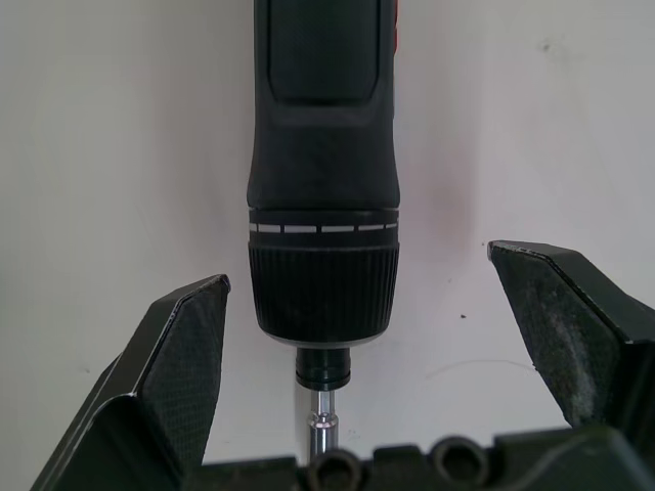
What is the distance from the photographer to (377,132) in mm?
91

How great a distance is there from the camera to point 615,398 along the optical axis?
0.062m

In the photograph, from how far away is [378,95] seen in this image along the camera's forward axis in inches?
3.66

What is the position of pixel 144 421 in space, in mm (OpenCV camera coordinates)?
(-29, 27, 62)

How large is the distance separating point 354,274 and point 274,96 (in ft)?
0.145

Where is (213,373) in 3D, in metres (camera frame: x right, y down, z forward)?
(-0.027, 0.029, 0.093)

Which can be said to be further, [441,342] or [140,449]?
[441,342]

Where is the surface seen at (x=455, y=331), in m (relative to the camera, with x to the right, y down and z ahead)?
(0.039, 0.026, 0.125)

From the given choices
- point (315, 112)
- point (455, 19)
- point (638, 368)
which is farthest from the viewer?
point (455, 19)

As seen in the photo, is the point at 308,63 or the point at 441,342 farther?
the point at 441,342

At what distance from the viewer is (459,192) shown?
12.2 centimetres

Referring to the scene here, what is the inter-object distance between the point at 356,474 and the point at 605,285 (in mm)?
53

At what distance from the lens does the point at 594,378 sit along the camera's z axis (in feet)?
0.217

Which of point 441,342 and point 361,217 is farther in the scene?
point 441,342

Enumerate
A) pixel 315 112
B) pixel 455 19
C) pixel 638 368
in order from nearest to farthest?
1. pixel 638 368
2. pixel 315 112
3. pixel 455 19

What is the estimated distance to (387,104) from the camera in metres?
0.094

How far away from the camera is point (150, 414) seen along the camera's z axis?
62mm

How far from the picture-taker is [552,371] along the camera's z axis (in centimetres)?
7.8

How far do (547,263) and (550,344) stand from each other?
1.6cm

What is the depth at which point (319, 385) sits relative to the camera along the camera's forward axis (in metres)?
0.108

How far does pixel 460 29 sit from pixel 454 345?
95mm

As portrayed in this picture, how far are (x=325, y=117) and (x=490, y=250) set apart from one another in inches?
2.15
